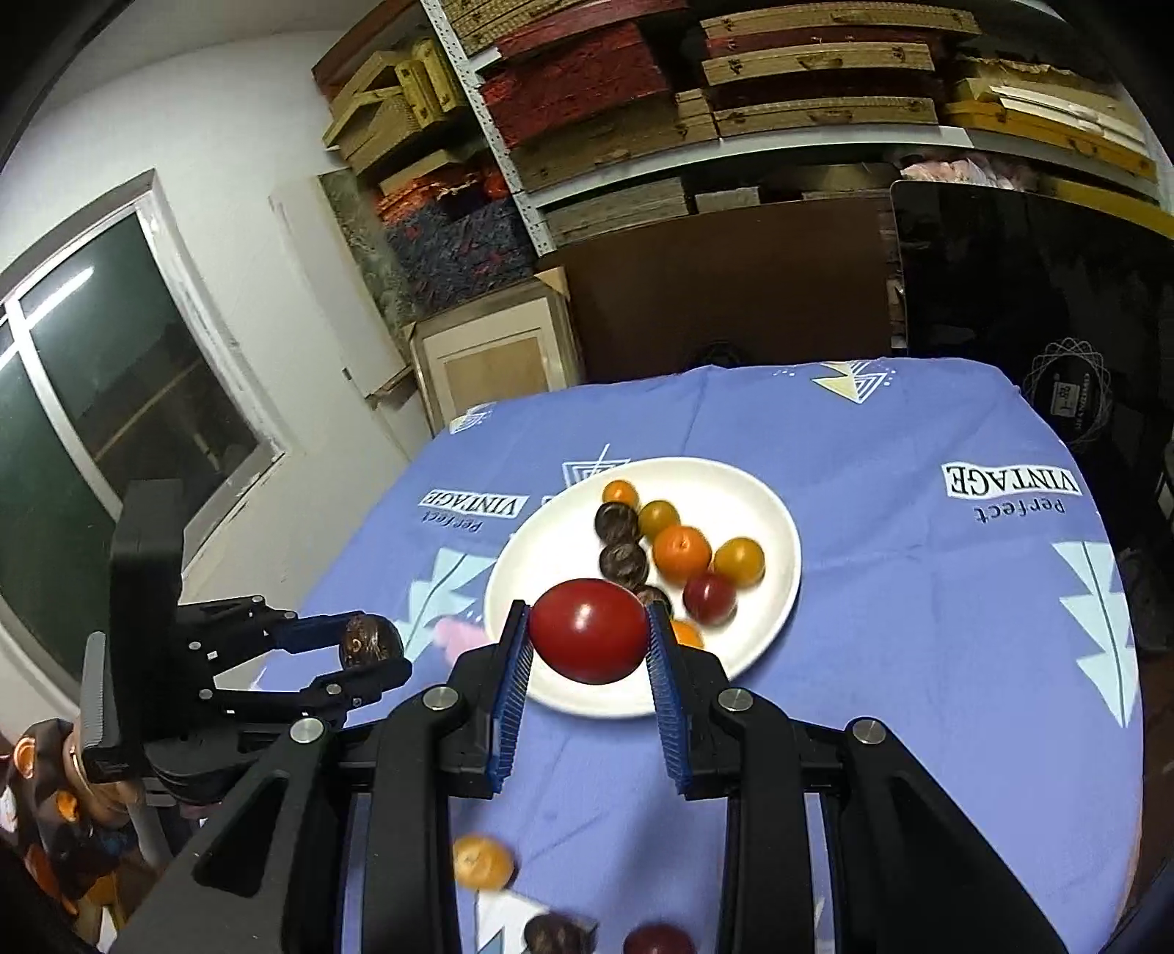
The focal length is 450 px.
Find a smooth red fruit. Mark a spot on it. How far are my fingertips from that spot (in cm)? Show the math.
Where the fingertips would meet: pixel (593, 624), depth ≈ 12.9 cm
Smooth red fruit: pixel (589, 630), depth ≈ 10.4 cm
Ahead = object depth - fingertip depth = 10.4 - 12.9 = -2.5 cm
Right of the fingertips ≈ -0.1 cm
Down from the fingertips ≈ -0.6 cm
Straight-line distance = sqrt(ahead^2 + right^2 + down^2) = sqrt((-2.5)^2 + (-0.1)^2 + (-0.6)^2) = 2.6 cm
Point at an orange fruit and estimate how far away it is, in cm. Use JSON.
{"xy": [483, 863], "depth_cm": 20.5}
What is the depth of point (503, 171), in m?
0.965
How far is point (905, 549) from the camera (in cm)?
28.5
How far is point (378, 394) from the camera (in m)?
1.400
